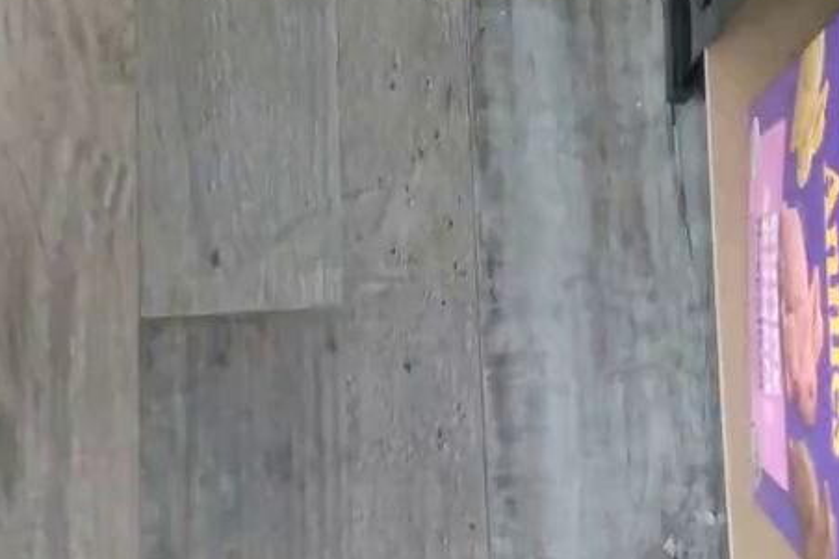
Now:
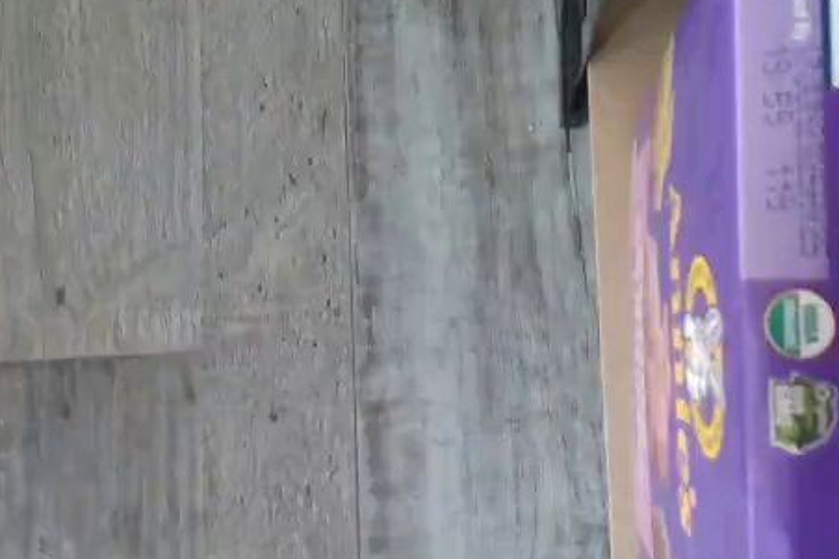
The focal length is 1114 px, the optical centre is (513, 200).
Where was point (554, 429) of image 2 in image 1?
[661, 380]
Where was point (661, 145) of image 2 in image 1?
[807, 129]
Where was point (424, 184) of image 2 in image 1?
[541, 156]
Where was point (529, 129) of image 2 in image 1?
[638, 104]
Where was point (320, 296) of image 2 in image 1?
[447, 258]
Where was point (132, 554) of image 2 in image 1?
[284, 488]
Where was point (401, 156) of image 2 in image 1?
[520, 131]
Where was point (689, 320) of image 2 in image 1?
out of view
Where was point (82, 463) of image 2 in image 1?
[238, 406]
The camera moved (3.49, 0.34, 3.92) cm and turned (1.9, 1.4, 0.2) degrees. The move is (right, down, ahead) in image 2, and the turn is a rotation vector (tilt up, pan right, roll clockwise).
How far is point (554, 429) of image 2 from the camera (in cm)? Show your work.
In image 1: (661, 380)
Lens distortion: small
Corrected for the turn = (661, 380) rotated by (-1.9, -1.4, -0.2) degrees = (635, 417)
Disparity in x = 635 - 554 = 81 px
Pixels from centre = 635 - 513 = 122 px
Depth = (focal length × move right - pixels from centre × move ahead) / disparity = (1114 × 3.49 - 122 × 3.92) / 81 = (3887.86 - 478.24) / 81 = 3409.62 / 81 = 42.1 cm
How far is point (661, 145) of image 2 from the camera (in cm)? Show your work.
In image 1: (807, 129)
Lens distortion: small
Corrected for the turn = (807, 129) rotated by (-1.9, -1.4, -0.2) degrees = (777, 165)
Disparity in x = 777 - 661 = 116 px
Pixels from centre = 777 - 513 = 264 px
Depth = (focal length × move right - pixels from centre × move ahead) / disparity = (1114 × 3.49 - 264 × 3.92) / 116 = (3887.86 - 1034.88) / 116 = 2852.98 / 116 = 24.6 cm
